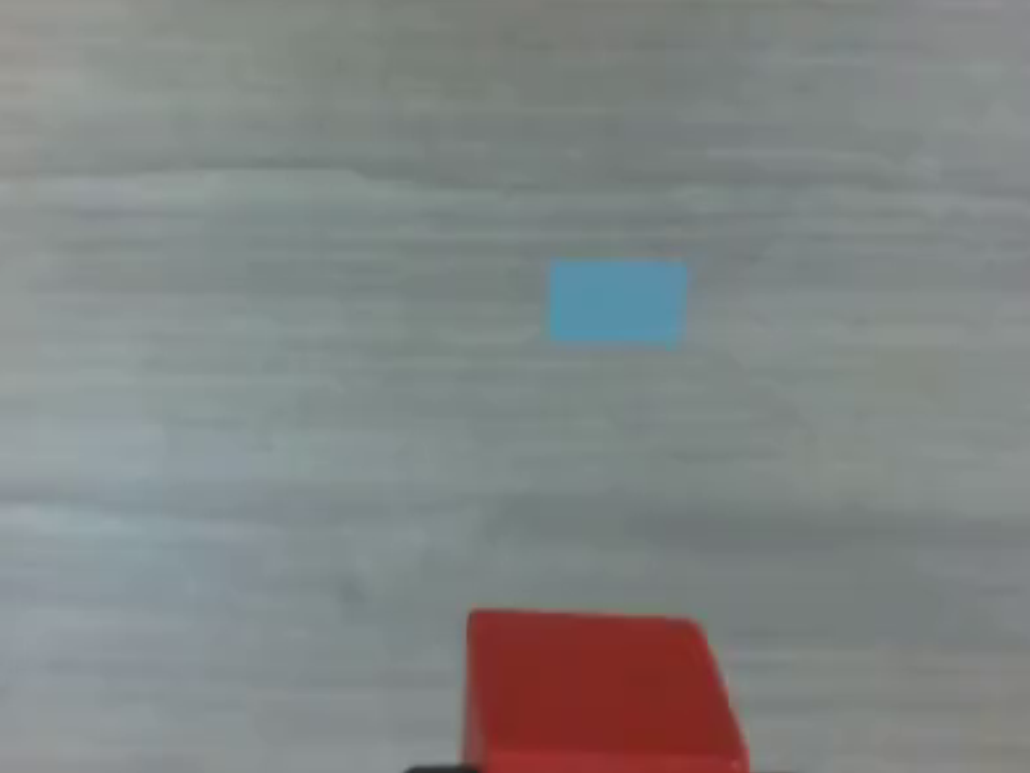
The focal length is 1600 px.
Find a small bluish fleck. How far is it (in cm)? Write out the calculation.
Pixel: (606, 302)
Edges: (548, 301), (684, 305)
Size in the image = √((684 − 548)² + (305 − 301)²) = 136 px
Real size ≈ 2.8 cm
Distance = focal length × real size ÷ size in the image = 1600 × 2.8 ÷ 136 = 32.9 cm
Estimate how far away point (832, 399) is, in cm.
33.7
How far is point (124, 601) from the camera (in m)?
0.376
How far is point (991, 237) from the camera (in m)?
0.319
